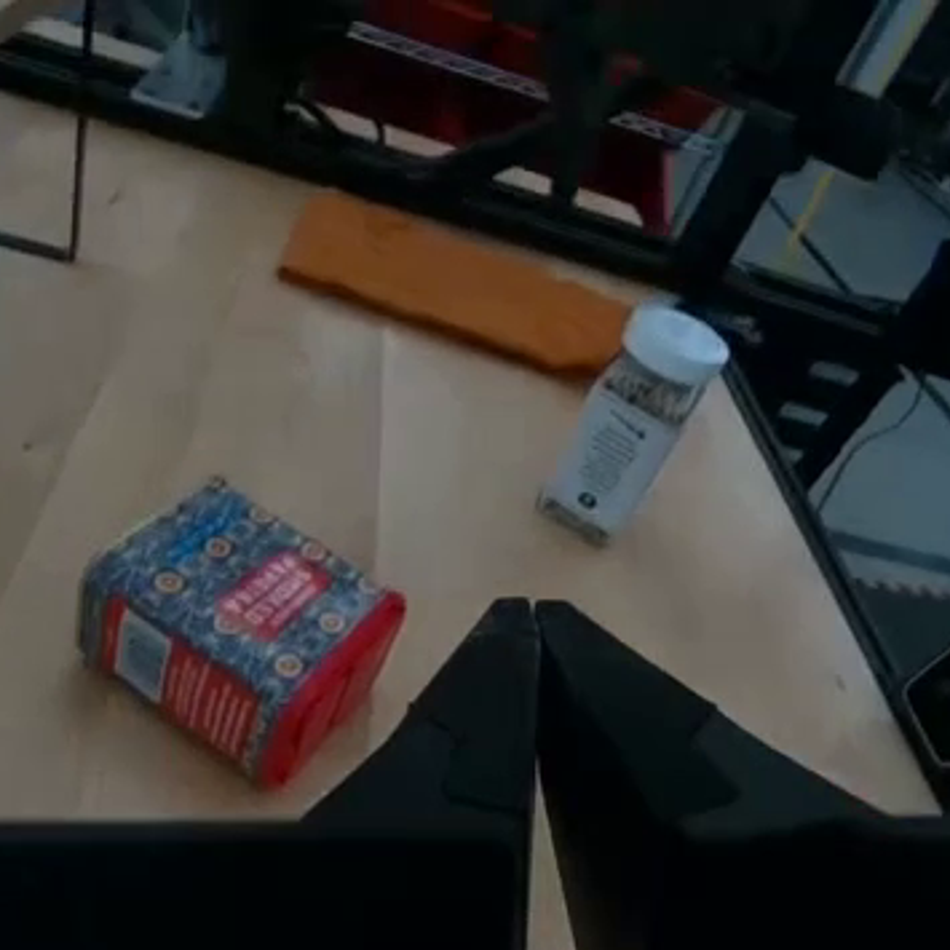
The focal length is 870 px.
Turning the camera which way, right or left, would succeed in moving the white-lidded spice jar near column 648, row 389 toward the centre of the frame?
right
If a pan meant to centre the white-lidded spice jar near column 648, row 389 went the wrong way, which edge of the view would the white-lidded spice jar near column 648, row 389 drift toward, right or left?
right
